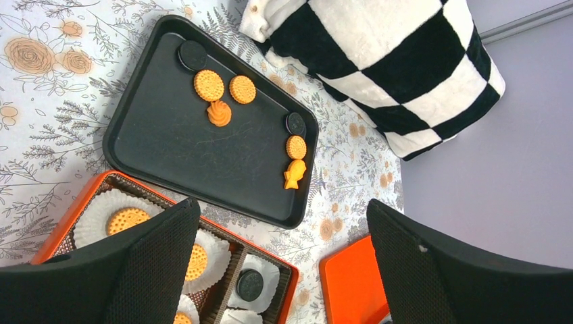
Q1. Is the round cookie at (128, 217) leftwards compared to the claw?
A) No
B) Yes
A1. B

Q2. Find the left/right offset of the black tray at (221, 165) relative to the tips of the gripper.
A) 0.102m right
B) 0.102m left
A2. B

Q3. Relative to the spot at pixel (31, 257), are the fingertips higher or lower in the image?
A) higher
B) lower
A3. A

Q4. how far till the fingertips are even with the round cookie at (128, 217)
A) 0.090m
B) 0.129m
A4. A

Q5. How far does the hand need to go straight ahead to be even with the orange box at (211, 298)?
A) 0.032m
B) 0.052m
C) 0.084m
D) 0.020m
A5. A

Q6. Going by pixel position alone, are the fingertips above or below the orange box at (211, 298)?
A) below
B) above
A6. B

